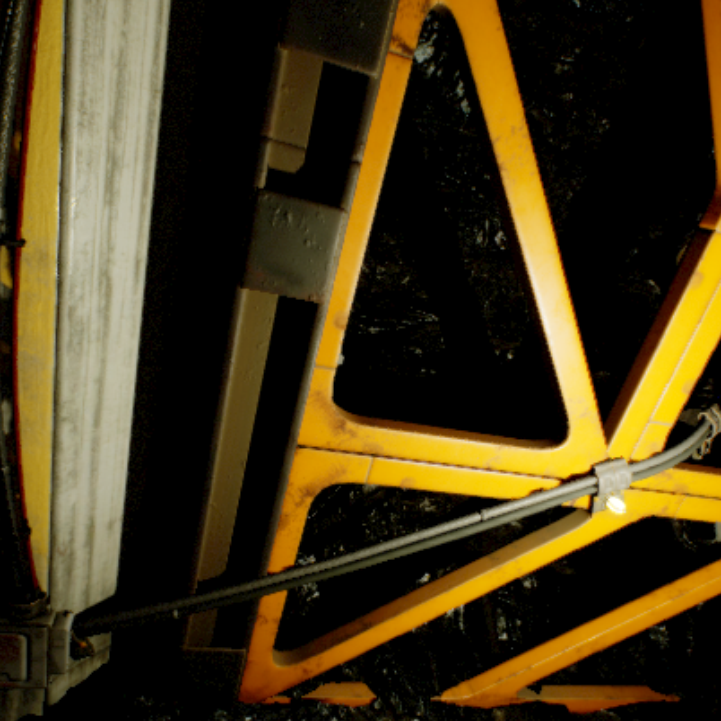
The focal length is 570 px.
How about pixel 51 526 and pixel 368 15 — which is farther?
pixel 51 526

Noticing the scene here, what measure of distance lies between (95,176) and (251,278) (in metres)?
0.83

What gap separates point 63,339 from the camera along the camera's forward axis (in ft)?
9.34

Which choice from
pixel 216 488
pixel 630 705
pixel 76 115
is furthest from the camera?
pixel 630 705

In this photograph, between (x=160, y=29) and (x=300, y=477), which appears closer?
(x=160, y=29)

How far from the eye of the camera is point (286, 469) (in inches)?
132

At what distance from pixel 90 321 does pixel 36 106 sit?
0.96 metres

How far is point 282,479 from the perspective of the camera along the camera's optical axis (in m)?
3.37

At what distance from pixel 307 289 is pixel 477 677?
12.2 feet

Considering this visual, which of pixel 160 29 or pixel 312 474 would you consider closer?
pixel 160 29

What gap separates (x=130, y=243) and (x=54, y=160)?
1.66 ft

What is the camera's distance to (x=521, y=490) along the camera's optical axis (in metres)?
3.85

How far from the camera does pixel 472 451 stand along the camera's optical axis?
365 centimetres

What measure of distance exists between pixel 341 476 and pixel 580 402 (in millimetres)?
1590

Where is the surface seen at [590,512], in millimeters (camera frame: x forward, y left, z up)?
(4078, -1656, -1112)

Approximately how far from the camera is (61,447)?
119 inches

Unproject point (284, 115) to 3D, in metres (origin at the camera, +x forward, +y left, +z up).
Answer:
(2.90, 0.37, 1.13)

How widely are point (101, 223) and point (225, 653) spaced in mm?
2850

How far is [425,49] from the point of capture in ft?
14.0

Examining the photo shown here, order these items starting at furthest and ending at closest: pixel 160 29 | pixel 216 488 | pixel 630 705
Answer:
1. pixel 630 705
2. pixel 216 488
3. pixel 160 29

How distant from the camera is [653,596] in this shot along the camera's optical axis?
185 inches

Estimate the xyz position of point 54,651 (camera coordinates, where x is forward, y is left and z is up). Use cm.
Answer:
(331, 192, -183)

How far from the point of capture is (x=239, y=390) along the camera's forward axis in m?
3.30
